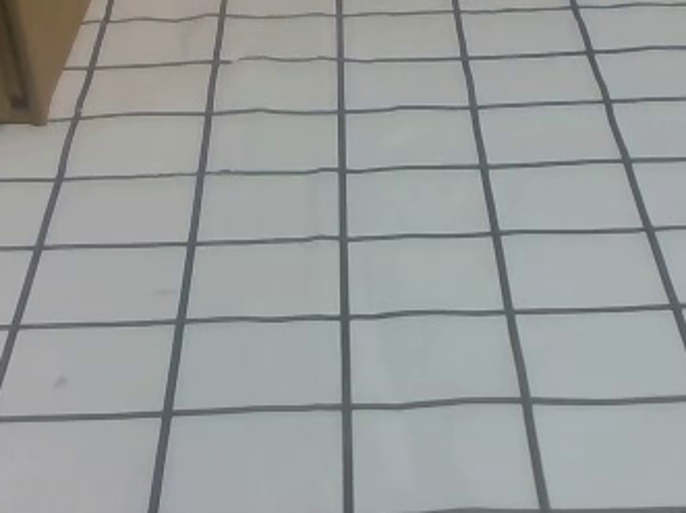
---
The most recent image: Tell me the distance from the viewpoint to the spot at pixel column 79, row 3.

approximately 0.515 m

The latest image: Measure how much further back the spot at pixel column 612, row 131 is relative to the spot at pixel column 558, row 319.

approximately 0.084 m

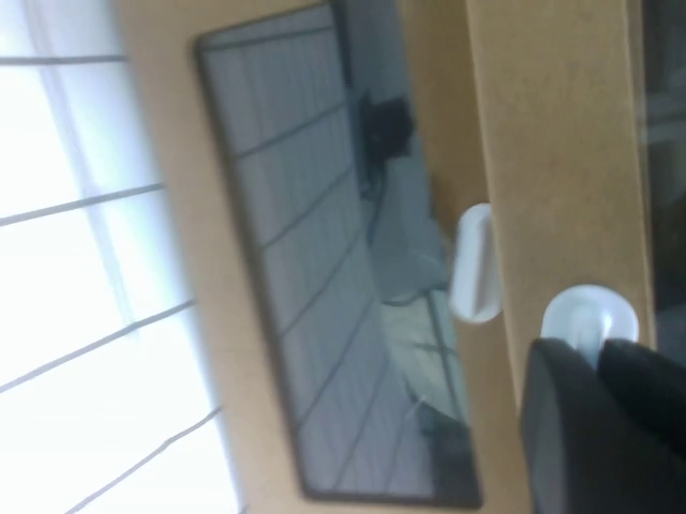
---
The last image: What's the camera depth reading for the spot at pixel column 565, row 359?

approximately 0.096 m

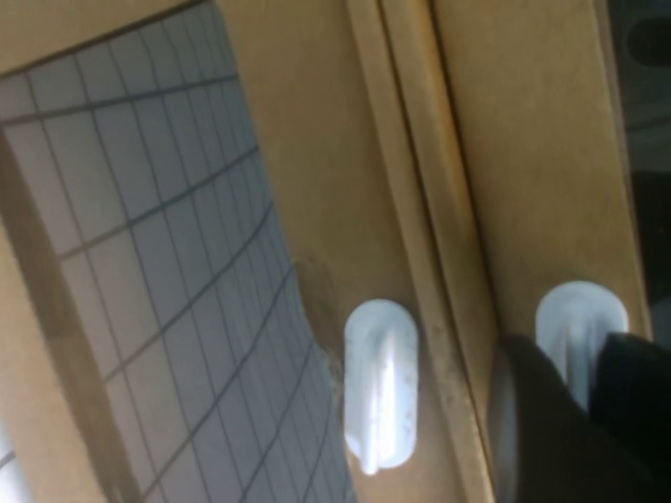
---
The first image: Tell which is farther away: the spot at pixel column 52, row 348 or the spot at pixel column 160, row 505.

the spot at pixel column 52, row 348

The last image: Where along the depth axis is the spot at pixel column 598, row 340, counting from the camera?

approximately 0.112 m

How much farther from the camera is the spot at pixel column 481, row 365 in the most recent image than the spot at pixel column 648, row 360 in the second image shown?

0.028 m

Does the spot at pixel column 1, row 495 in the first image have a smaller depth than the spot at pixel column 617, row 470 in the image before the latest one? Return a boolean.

false

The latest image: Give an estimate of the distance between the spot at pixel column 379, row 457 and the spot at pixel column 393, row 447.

approximately 0.004 m

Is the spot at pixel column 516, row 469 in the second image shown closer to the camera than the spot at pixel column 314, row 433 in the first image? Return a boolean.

true

